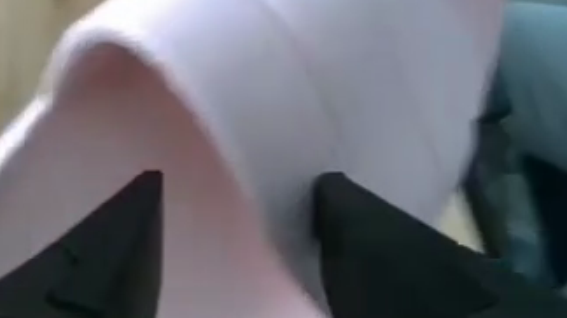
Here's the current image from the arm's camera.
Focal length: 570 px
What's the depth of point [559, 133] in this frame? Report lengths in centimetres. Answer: 67.9 centimetres
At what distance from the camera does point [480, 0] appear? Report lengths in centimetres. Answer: 15.5 centimetres
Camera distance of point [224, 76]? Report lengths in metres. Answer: 0.105 metres
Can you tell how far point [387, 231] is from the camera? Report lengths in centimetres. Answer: 8.2 centimetres
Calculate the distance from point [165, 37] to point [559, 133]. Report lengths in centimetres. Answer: 66.2 centimetres
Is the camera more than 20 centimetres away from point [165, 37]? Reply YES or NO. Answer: NO
